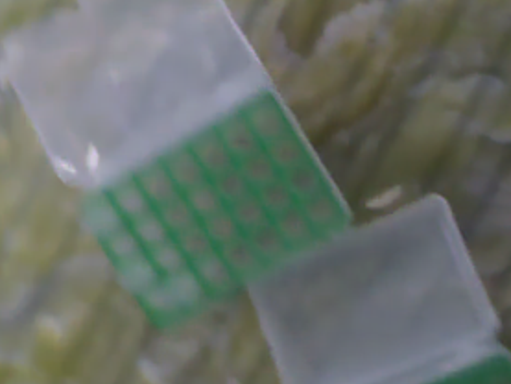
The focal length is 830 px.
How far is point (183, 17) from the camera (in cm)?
55.2
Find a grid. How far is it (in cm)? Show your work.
Position in the image: (231, 204)
Edges: (116, 271), (314, 153)
Size in pixels = √((314 − 116)² + (271 − 153)²) = 230 px
True size ≈ 12.3 cm
Depth = focal length × true size / size in pixels = 830 × 12.3 / 230 = 44.4 cm
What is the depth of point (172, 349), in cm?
59.2
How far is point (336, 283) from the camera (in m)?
0.579
